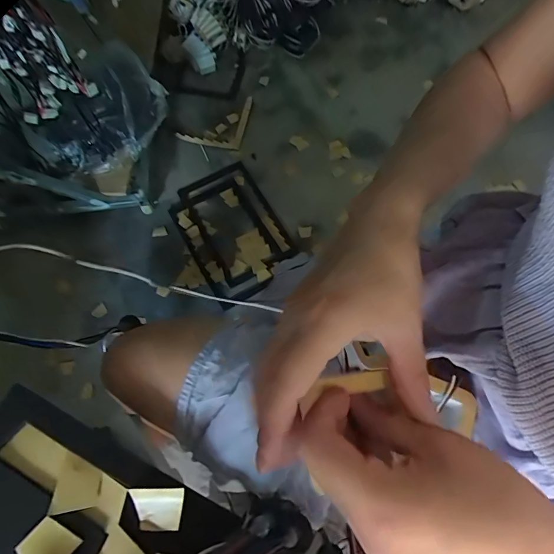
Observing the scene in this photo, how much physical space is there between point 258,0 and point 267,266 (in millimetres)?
932

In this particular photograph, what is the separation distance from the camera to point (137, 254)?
1.01 metres

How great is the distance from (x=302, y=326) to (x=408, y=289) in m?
0.06

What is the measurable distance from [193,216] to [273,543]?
2.961 ft

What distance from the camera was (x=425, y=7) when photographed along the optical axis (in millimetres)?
1454

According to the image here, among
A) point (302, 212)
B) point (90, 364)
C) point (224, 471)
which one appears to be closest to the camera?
point (224, 471)

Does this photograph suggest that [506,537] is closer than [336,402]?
Yes

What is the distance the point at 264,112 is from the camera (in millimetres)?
1233

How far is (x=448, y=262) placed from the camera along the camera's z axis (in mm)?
338

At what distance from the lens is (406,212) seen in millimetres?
242

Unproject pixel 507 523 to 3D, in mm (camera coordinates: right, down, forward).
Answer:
(101, 108, 167)

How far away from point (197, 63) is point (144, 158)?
1.519 ft

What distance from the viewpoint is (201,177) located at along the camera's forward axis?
1.12 metres

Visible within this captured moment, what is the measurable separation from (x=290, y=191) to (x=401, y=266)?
932mm

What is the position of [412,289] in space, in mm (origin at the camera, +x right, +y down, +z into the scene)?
(75, 7, 211)

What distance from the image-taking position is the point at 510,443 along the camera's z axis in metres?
0.27

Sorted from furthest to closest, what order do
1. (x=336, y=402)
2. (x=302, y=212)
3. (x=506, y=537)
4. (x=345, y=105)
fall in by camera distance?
(x=345, y=105) → (x=302, y=212) → (x=336, y=402) → (x=506, y=537)

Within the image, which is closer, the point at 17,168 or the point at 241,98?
the point at 17,168

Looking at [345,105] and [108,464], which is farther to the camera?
[345,105]

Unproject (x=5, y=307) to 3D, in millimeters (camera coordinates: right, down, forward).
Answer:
(-611, 68, 858)

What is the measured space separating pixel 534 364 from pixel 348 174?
0.95 meters

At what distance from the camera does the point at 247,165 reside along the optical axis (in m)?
1.15

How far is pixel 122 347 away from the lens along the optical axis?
34.6 centimetres
